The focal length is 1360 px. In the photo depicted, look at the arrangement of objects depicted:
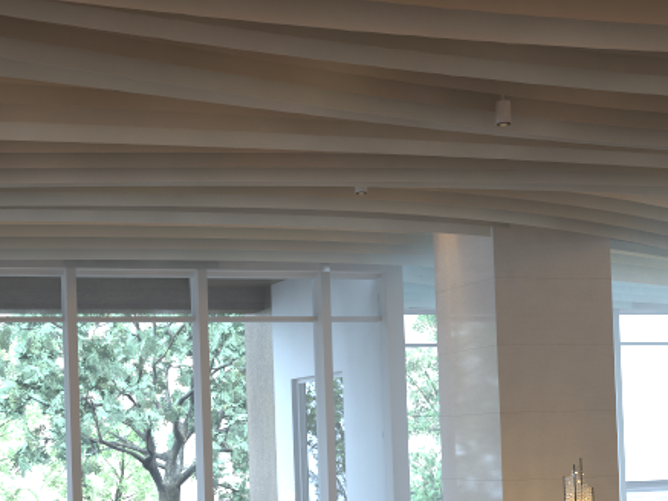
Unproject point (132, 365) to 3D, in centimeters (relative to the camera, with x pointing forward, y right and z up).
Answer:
(1397, -210, -119)

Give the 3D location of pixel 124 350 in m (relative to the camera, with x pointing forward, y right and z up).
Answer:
(13.96, -2.17, -1.03)

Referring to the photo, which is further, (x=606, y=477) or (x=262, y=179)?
(x=606, y=477)

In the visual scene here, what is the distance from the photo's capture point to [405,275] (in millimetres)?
15952

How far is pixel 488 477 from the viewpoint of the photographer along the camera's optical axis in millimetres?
12624

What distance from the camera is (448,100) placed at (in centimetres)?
806

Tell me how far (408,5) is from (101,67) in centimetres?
154

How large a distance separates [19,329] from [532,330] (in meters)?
5.11

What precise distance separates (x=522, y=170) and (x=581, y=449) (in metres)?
3.72

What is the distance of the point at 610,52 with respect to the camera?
742cm

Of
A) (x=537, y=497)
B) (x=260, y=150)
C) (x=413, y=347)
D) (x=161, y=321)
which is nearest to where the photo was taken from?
(x=260, y=150)

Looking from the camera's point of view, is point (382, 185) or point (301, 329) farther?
point (301, 329)

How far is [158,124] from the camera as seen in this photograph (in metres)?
8.27

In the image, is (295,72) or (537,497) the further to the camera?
(537,497)

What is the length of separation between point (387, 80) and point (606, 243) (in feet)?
19.2

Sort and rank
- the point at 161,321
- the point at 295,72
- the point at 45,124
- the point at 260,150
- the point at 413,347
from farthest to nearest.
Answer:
1. the point at 413,347
2. the point at 161,321
3. the point at 260,150
4. the point at 45,124
5. the point at 295,72

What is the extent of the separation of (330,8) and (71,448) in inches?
324

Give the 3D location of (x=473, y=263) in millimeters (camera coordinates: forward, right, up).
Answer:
(13042, 1319, -134)

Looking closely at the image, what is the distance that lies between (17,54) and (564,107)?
11.7ft

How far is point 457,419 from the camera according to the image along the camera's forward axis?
13240mm

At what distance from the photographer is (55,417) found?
13.6 m

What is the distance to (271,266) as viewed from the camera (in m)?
14.5

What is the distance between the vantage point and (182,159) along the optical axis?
944 cm
